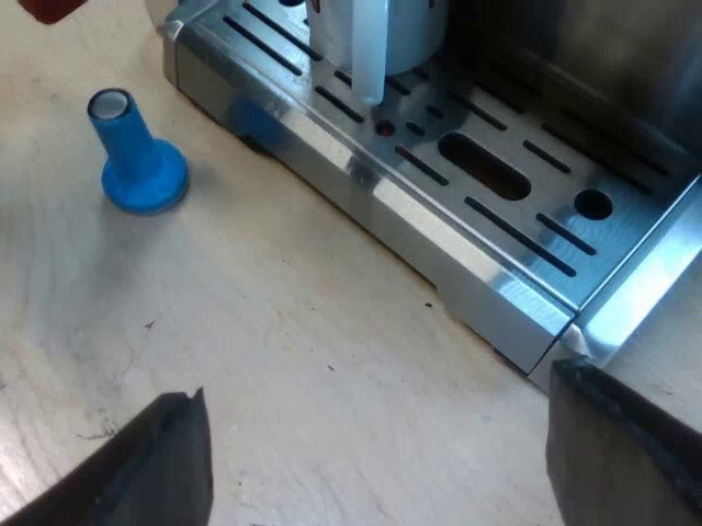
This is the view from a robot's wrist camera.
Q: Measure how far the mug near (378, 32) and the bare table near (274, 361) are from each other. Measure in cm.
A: 17.7 centimetres
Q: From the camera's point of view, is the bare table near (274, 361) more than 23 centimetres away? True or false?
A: True
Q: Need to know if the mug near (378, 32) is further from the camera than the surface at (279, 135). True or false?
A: False
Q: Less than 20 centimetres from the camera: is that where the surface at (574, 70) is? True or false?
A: False
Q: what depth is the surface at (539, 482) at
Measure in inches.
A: 13.1 inches
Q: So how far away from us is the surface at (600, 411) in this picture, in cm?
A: 9.4 centimetres
